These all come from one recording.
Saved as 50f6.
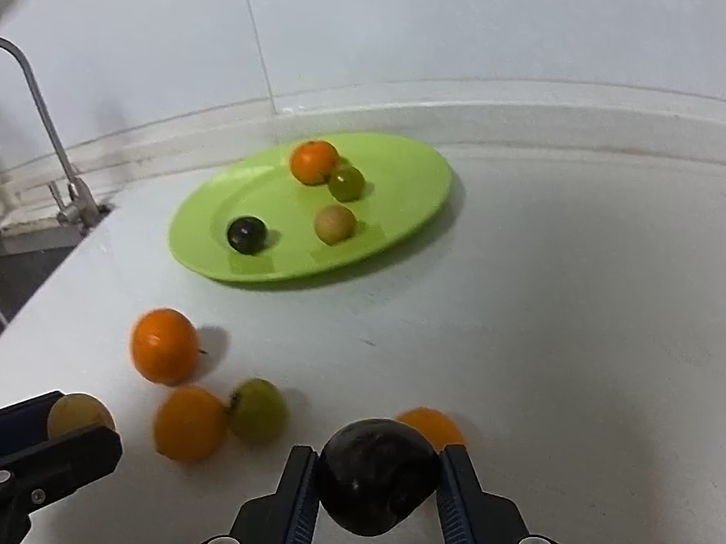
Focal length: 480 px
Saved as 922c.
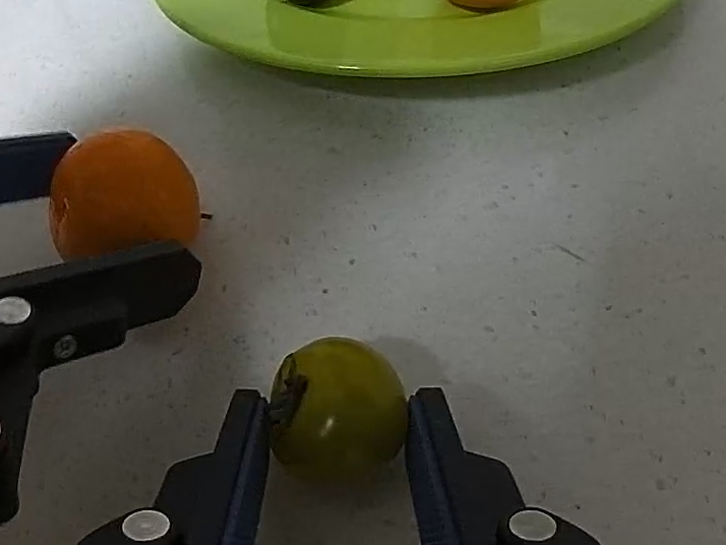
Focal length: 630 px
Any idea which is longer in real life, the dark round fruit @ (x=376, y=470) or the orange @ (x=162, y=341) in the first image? orange
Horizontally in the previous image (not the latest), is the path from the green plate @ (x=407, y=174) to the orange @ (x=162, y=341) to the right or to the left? left
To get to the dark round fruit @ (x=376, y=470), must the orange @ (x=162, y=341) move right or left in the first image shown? right
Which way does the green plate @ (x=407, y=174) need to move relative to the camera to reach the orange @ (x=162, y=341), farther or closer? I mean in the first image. closer
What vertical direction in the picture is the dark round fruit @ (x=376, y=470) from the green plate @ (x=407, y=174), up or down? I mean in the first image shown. down
